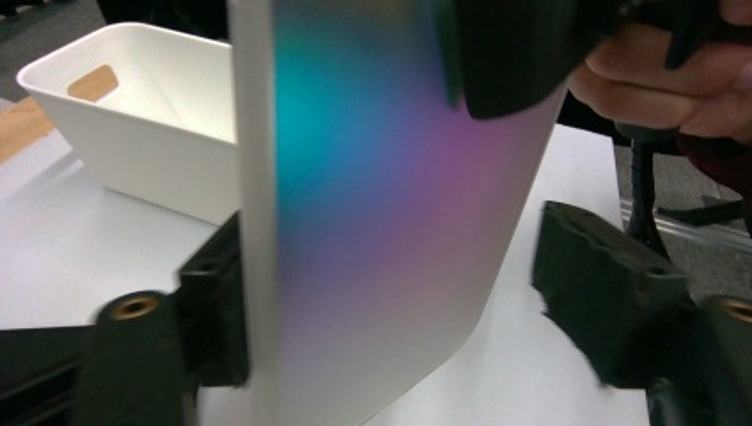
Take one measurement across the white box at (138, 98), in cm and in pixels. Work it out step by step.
Physical span ≈ 12.3 cm
Endpoints: (117, 188), (155, 28)
Apparent span = sqrt((155 - 117)^2 + (188 - 28)^2) = 164 px
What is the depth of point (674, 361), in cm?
6.7
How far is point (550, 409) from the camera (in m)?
0.220
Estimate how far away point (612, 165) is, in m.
0.365
